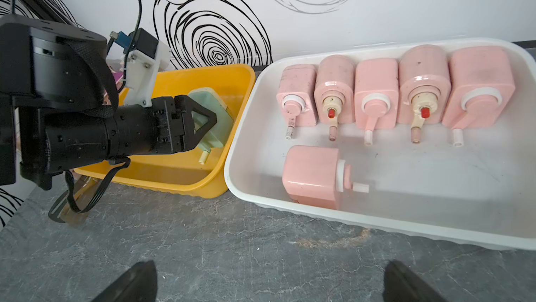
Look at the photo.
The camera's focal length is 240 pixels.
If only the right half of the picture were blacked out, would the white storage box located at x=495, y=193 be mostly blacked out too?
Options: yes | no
yes
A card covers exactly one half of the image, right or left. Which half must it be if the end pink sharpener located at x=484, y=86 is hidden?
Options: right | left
right
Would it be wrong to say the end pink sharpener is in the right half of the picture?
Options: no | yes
no
